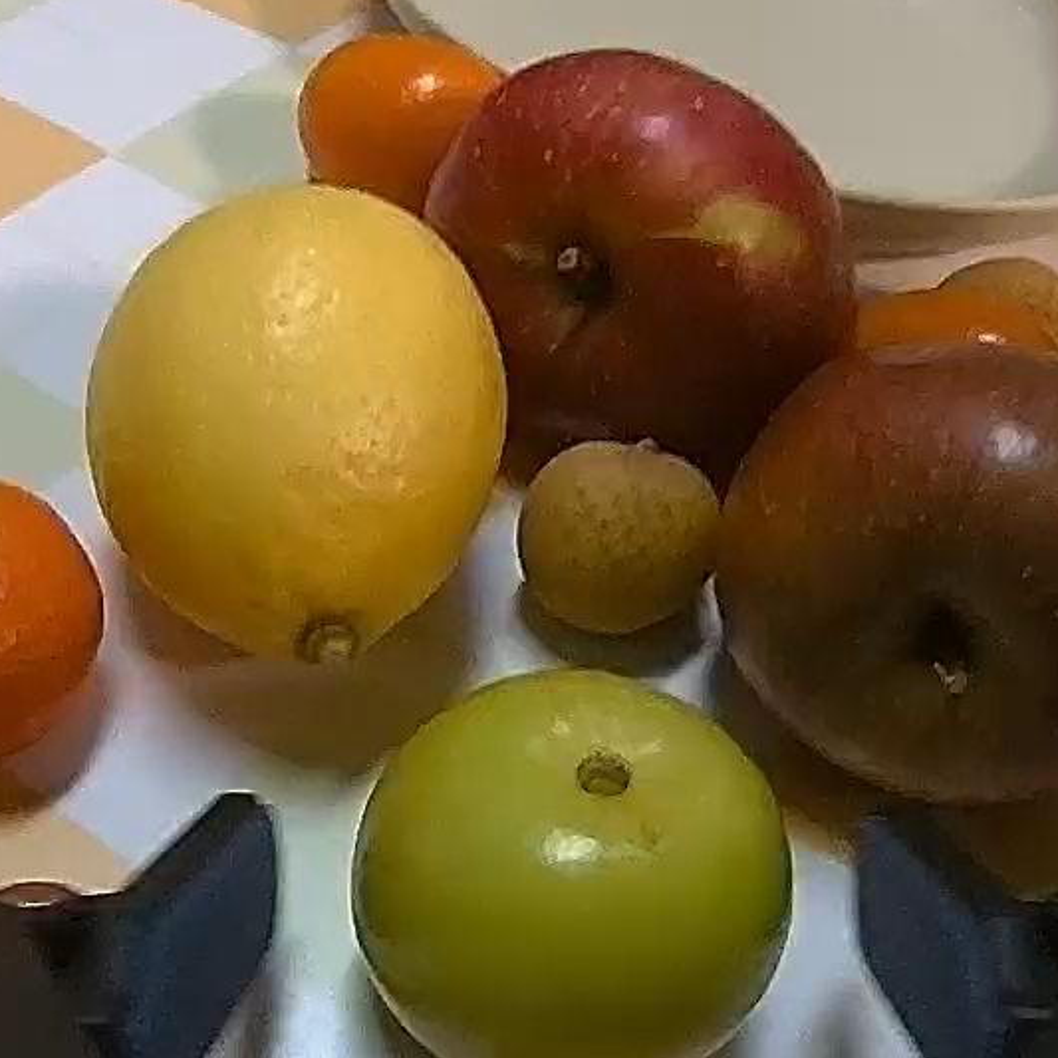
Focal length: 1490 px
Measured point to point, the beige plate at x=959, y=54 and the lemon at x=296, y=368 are twenty-four centimetres apart.
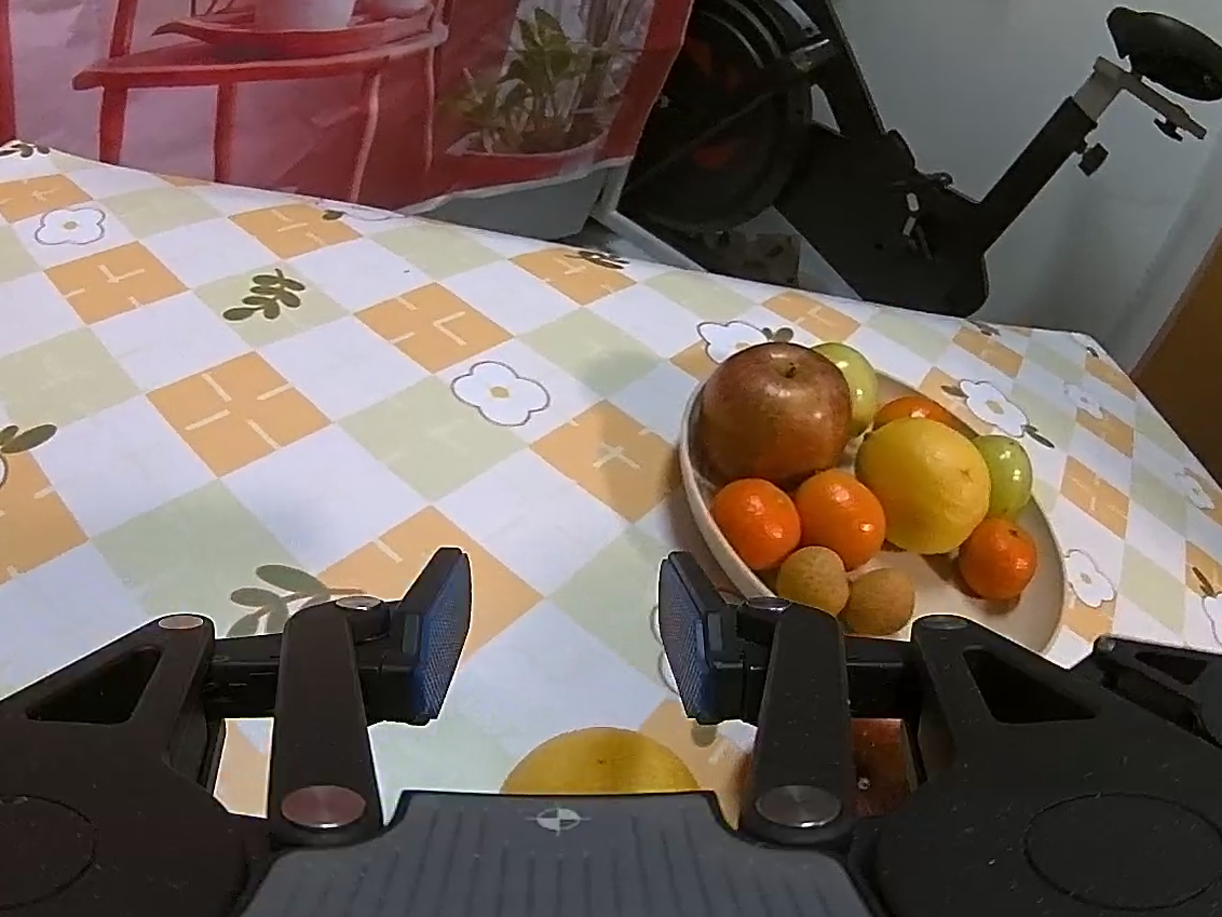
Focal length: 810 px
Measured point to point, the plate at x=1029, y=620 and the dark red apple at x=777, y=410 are fifteen centimetres apart.
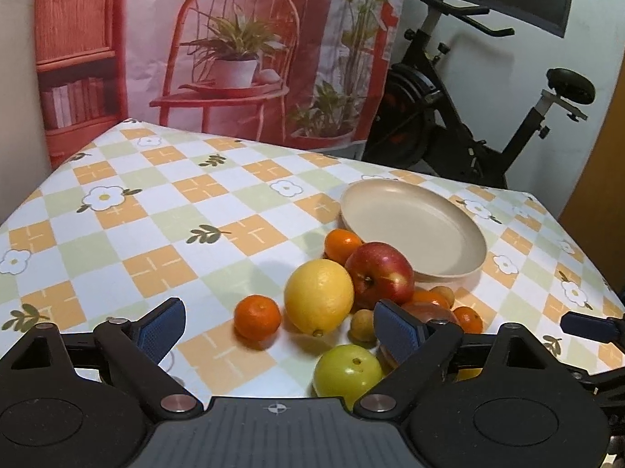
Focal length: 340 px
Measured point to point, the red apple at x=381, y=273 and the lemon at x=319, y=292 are six centimetres apart.
